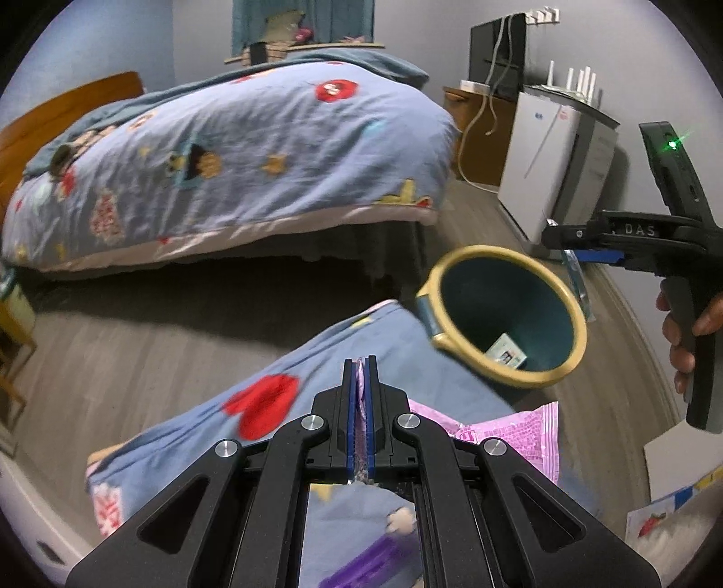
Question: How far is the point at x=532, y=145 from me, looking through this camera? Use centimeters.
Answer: 75.0 cm.

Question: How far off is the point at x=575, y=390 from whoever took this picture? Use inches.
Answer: 20.3 in.

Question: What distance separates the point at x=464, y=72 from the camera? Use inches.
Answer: 78.6 in.

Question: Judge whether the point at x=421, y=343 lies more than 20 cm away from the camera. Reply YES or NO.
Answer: YES.

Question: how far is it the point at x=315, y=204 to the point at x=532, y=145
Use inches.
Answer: 34.2 in.

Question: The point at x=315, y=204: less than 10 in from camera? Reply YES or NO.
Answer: NO.

